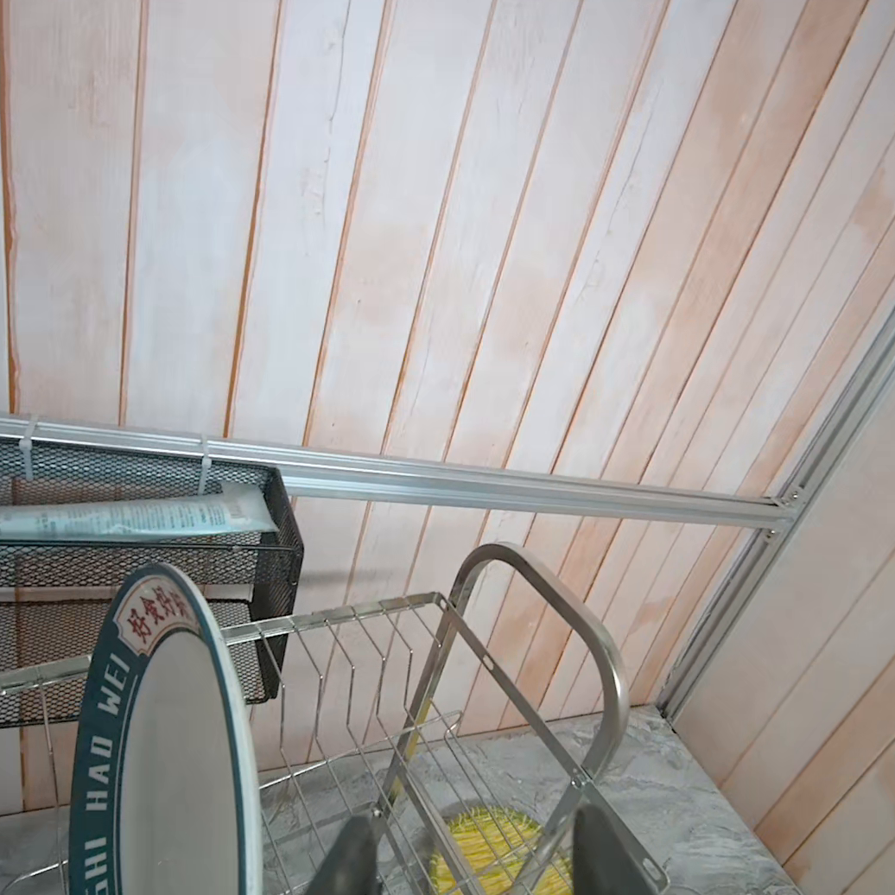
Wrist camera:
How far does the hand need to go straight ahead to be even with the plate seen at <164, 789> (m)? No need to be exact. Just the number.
0.10
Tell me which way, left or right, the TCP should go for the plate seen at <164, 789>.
left
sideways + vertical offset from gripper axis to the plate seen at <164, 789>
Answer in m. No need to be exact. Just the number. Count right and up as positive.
-0.13, -0.12
